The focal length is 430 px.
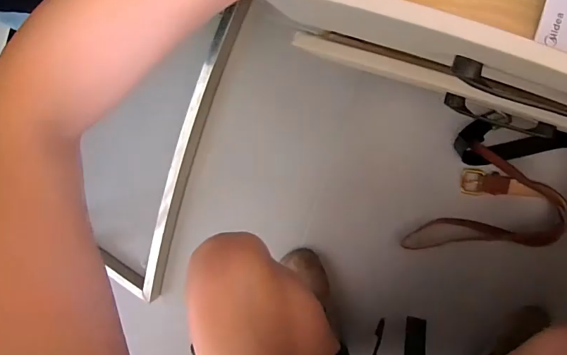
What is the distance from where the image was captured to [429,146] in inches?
25.20

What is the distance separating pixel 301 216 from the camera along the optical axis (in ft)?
2.38

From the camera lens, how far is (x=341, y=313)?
70.7cm

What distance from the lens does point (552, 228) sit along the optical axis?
0.58m

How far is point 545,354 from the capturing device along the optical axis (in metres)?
0.37

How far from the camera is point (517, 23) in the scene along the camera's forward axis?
0.963 ft
